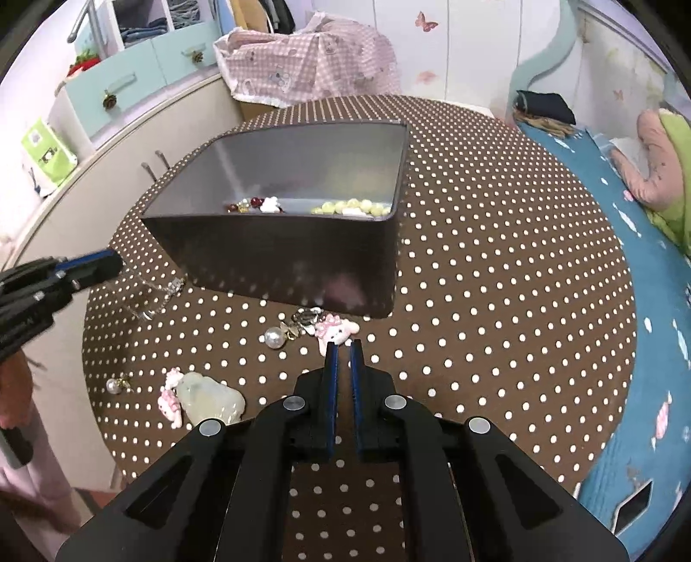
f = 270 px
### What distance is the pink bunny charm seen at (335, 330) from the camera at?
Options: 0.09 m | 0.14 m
0.14 m

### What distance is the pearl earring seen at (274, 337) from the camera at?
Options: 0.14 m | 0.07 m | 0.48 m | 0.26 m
0.14 m

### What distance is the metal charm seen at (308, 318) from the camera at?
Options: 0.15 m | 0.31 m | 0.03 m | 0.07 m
0.15 m

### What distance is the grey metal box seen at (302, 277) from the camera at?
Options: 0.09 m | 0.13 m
0.13 m

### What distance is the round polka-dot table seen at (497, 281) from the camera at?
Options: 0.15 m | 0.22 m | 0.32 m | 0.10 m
0.15 m

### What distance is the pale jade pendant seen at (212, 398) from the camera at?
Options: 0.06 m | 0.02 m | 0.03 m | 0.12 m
0.12 m

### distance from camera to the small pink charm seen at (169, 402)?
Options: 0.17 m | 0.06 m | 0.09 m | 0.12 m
0.12 m

